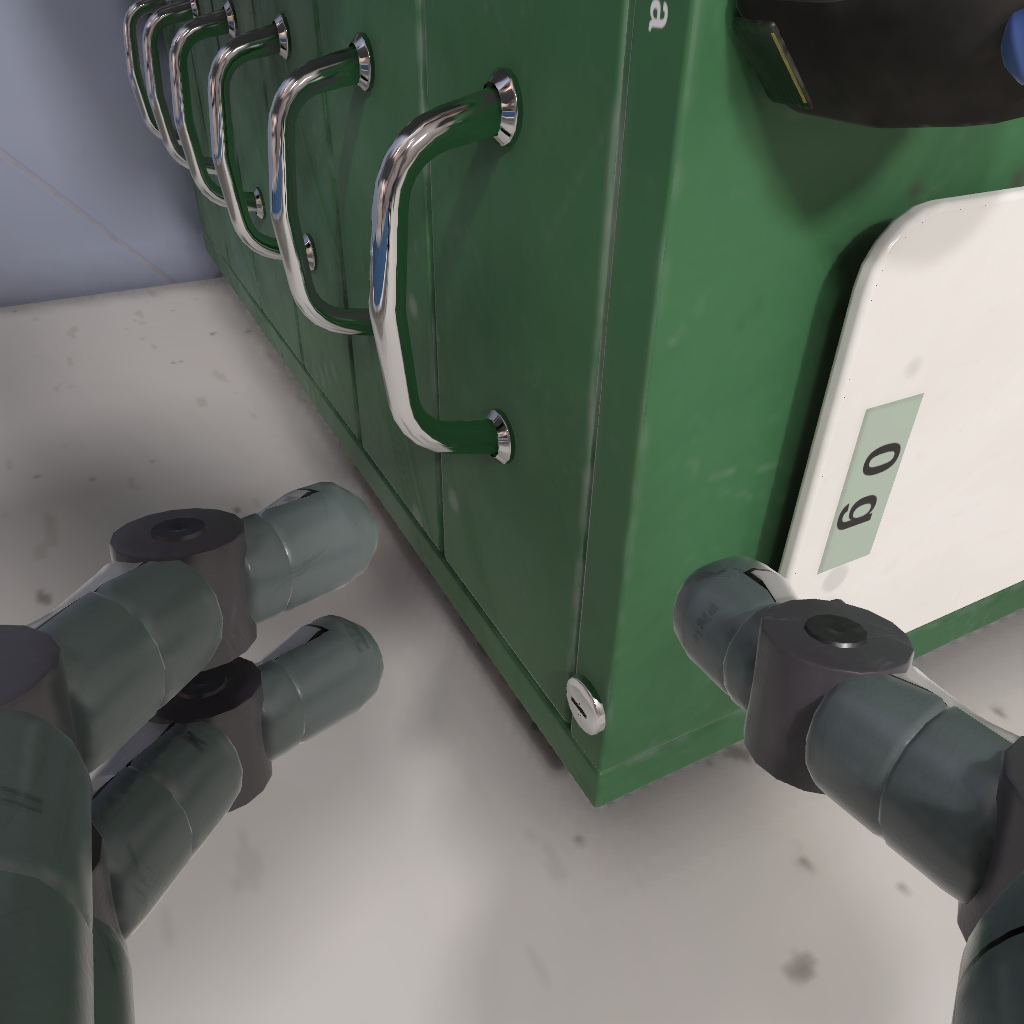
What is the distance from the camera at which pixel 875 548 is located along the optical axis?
27.3 cm

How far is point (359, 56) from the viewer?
1.042ft

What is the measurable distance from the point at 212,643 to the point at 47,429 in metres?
0.61

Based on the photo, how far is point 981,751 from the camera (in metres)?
0.08

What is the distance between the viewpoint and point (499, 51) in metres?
0.23

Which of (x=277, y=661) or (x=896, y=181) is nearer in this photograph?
(x=277, y=661)

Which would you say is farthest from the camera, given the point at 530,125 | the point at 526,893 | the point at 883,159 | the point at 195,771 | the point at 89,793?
the point at 526,893

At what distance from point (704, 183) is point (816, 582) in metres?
0.14

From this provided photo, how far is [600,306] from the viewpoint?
0.723 feet

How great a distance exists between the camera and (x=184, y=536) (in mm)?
100

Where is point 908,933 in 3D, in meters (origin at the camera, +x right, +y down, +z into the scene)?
(0.150, 0.159, 0.306)

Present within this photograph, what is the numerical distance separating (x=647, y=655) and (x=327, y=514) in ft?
0.60

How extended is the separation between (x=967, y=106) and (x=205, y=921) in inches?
13.41

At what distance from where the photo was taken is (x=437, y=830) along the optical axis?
1.110 ft

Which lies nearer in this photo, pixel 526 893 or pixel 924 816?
pixel 924 816

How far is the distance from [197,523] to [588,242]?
0.15 meters

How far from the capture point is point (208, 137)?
68.6cm

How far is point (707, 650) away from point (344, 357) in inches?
15.52

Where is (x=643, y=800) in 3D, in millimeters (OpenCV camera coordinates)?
(57, 125, 352)

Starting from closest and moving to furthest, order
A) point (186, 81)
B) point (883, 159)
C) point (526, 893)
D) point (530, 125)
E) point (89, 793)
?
point (89, 793) < point (883, 159) < point (530, 125) < point (526, 893) < point (186, 81)

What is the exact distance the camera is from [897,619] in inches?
12.17

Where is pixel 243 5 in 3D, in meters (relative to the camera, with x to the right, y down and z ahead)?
(-0.157, -0.296, 0.473)

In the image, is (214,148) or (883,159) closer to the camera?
(883,159)
